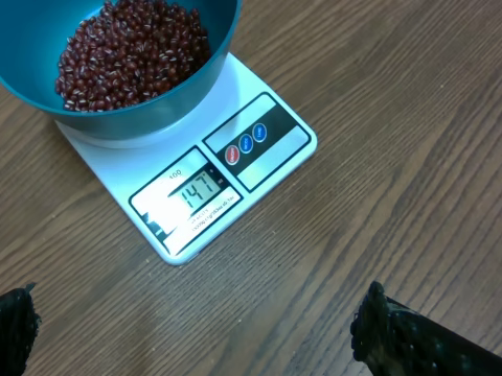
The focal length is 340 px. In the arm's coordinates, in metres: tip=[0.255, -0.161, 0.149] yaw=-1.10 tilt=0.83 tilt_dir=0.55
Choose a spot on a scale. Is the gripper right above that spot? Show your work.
Scale: pixel (185, 175)
Going straight down, the gripper lands at: (219, 315)
Gap right in the picture ≈ -0.024 m
Gap up in the picture ≈ 0.099 m
Picture right, in the arm's axes = (cos(yaw), sin(yaw)) = (cos(-1.10), sin(-1.10)) = (0.454, -0.891)
Picture up, in the arm's axes = (-sin(yaw), cos(yaw)) = (0.891, 0.454)
Move = gap right × picture right + gap up × picture up = -0.024 × (0.454, -0.891) + 0.099 × (0.891, 0.454) = (0.077, 0.066) m
Target = tip + move = (0.255, -0.161) + (0.077, 0.066) = (0.332, -0.095) m
Length of the move = √(0.077² + 0.066²) = 0.101 m
Lined up (within 0.02 m)? 0.101 ≥ 0.02, so no
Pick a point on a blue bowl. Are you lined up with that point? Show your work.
Blue bowl: pixel (27, 27)
Going straight down, the gripper lands at: (219, 315)
Gap right in the picture ≈ -0.136 m
Gap up in the picture ≈ 0.197 m
Picture right, in the arm's axes = (cos(yaw), sin(yaw)) = (cos(-1.10), sin(-1.10)) = (0.454, -0.891)
Picture up, in the arm's axes = (-sin(yaw), cos(yaw)) = (0.891, 0.454)
Move = gap right × picture right + gap up × picture up = -0.136 × (0.454, -0.891) + 0.197 × (0.891, 0.454) = (0.114, 0.211) m
Target = tip + move = (0.255, -0.161) + (0.114, 0.211) = (0.369, 0.050) m
Length of the move = √(0.114² + 0.211²) = 0.240 m
Lined up (within 0.02 m)? 0.240 ≥ 0.02, so no
